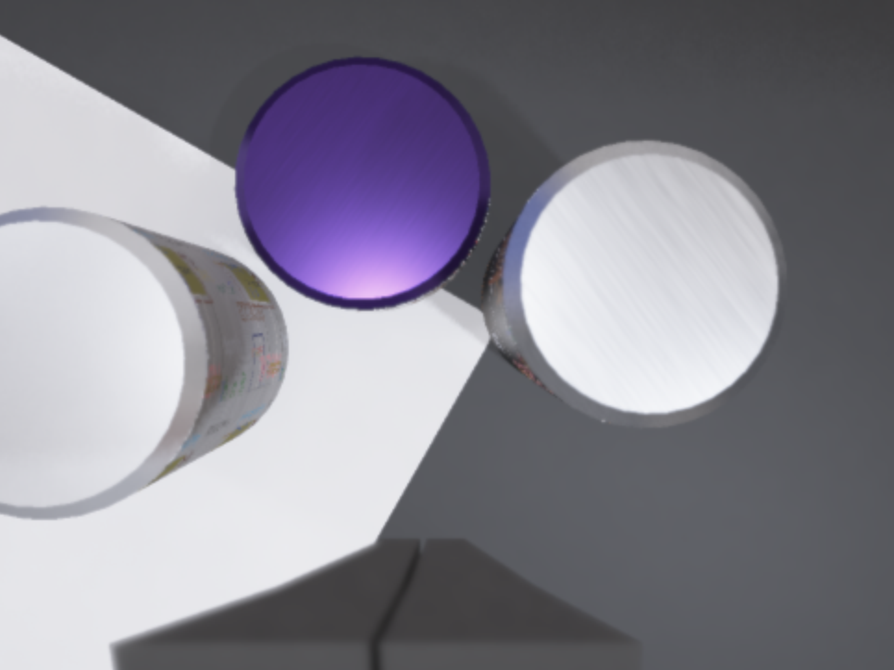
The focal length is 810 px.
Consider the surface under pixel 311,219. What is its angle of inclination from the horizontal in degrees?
0°.

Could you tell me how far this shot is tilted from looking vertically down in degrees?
1°.

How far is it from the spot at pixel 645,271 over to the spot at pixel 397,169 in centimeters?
11.3 cm.

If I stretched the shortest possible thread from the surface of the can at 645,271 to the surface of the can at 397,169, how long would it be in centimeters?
0.7 cm.

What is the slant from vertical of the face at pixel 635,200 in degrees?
90°.

